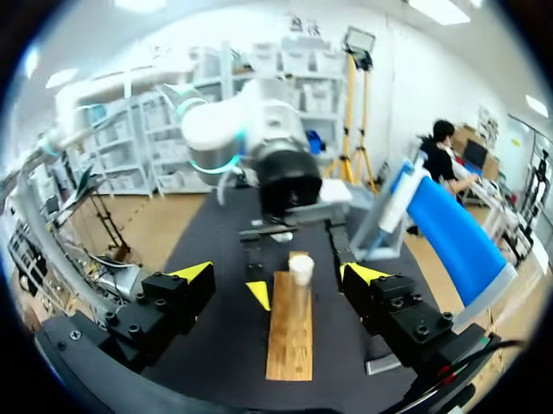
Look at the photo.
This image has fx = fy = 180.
<question>From the camera's point of view, how much farther is the point at (395, 66) than the point at (321, 287), in centimeters?</question>
<answer>122.4 centimeters</answer>
<question>What's the distance to the point at (182, 155) from the camera position, in centimeters?</question>
<answer>182.7 centimeters</answer>
<question>Distance of the point at (329, 354) from the lens, in centimeters?</question>
<answer>23.2 centimeters</answer>
<question>the point at (367, 260) further than 60 centimeters from cam
Answer yes or no.</question>
<answer>no</answer>
<question>what is distance between the point at (429, 249) and the point at (367, 260)
(in centimeters)</question>
<answer>153.7 centimeters</answer>
<question>Could you work out the distance between the point at (395, 66) and the point at (321, 287), in centimeters?</question>
<answer>279.4 centimeters</answer>
<question>Depth to the point at (241, 96), please. (in centimeters)</question>
<answer>31.0 centimeters</answer>
